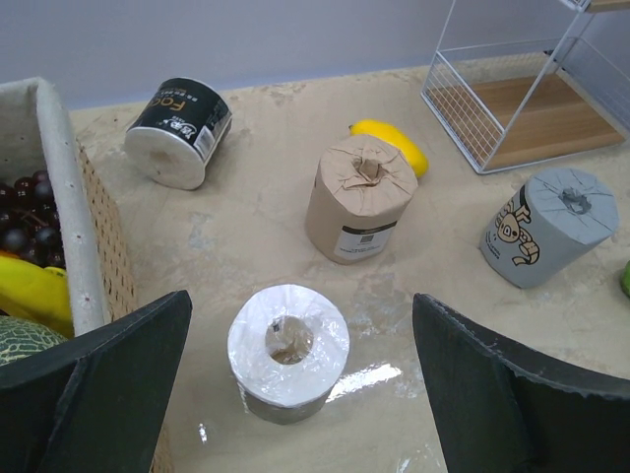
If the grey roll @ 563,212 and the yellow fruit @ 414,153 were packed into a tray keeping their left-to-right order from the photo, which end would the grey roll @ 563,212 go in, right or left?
Right.
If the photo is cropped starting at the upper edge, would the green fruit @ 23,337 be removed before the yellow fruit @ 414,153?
No.
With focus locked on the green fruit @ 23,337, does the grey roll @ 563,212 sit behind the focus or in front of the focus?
Behind the focus.
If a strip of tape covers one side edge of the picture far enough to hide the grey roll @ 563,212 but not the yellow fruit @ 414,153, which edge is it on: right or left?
Right.
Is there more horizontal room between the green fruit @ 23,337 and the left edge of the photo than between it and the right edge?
No.
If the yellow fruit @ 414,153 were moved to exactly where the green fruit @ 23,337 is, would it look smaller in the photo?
No.
